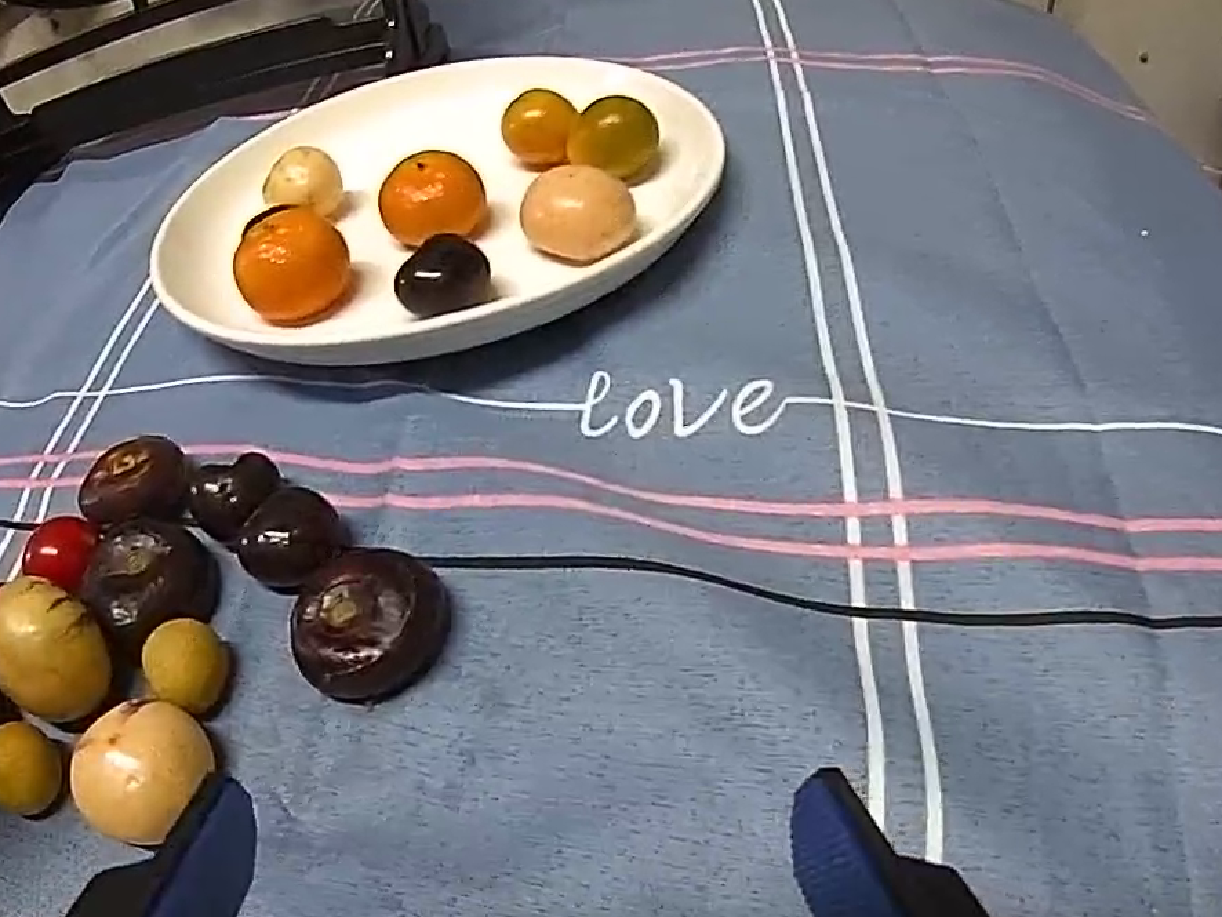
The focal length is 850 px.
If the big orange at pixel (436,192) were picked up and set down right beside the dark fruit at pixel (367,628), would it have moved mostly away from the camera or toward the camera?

toward the camera

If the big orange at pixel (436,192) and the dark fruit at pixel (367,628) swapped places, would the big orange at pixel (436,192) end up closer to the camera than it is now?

yes

